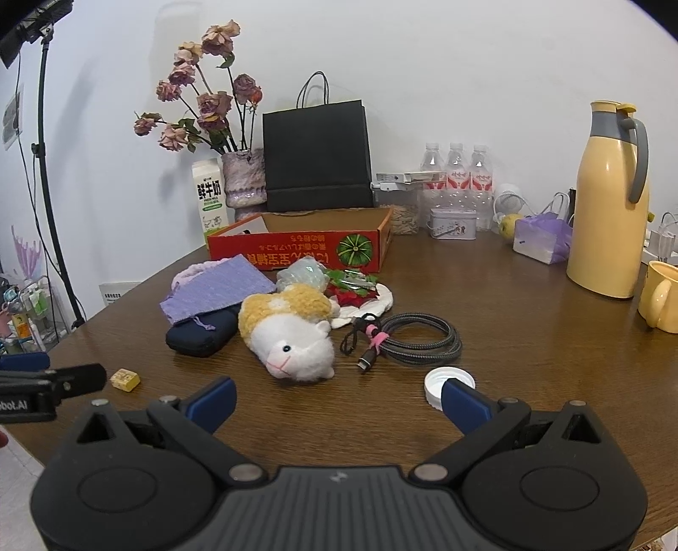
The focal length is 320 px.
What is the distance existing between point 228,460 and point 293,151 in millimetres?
740

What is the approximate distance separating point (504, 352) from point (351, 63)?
77.3cm

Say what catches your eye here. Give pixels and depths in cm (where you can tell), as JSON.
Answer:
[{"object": "plush hamster", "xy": [288, 331], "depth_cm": 26.6}, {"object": "open red cardboard box", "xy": [296, 250]}, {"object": "white bottle cap", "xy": [435, 384]}, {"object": "coiled braided cable", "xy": [413, 337]}, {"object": "dark blue zip case", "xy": [199, 337], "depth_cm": 31.4}, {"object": "black paper bag", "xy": [315, 155], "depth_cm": 66.9}]

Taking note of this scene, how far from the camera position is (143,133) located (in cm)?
63.0

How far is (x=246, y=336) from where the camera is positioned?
295 mm

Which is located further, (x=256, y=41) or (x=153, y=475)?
(x=256, y=41)

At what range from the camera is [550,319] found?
0.333 meters

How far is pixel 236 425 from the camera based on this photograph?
0.231 m

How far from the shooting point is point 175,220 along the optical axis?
0.936 m

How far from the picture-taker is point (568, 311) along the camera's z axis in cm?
34.5

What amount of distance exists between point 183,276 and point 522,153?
2.707ft

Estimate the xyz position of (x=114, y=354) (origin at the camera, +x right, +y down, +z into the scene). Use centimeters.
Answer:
(-29.6, 6.4, 33.2)

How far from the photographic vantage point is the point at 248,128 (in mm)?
765

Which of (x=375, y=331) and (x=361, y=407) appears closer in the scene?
(x=361, y=407)

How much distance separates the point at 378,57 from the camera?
24.36 inches

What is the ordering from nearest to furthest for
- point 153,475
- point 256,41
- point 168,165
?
point 153,475 < point 256,41 < point 168,165

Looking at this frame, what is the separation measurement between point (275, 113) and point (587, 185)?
674 millimetres

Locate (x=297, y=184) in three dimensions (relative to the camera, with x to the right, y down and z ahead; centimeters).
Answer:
(-10.2, -28.9, 70.9)
